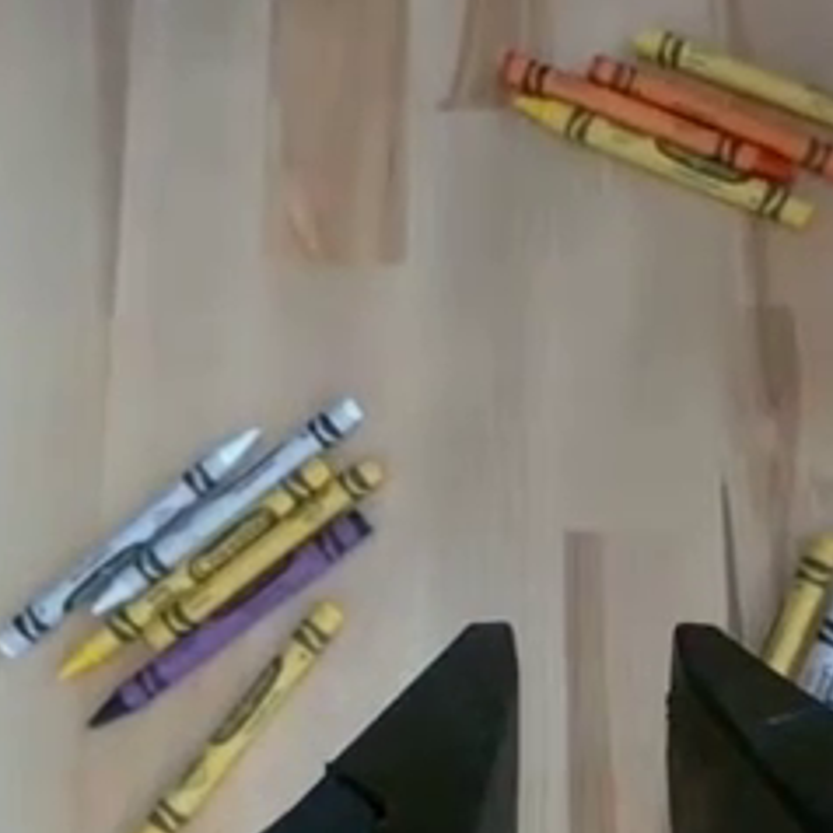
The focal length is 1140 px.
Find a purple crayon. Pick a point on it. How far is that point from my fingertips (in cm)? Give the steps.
Where the fingertips would meet: pixel (617, 690), depth ≈ 10.9 cm
Purple crayon: pixel (344, 537), depth ≈ 31.3 cm
Ahead = object depth − fingertip depth = 31.3 − 10.9 = 20.4 cm
Right of the fingertips ≈ -5.5 cm
Down from the fingertips ≈ -0.7 cm
Straight-line distance = √(ahead² + right² + down²) = √(20.4² + (-5.5)² + (-0.7)²) = 21.1 cm
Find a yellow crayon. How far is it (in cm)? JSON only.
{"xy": [288, 666], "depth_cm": 30.6}
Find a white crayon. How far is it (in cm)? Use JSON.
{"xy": [57, 603], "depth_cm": 31.3}
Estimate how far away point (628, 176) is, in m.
0.33
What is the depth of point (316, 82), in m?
0.35
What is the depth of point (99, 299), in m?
0.34
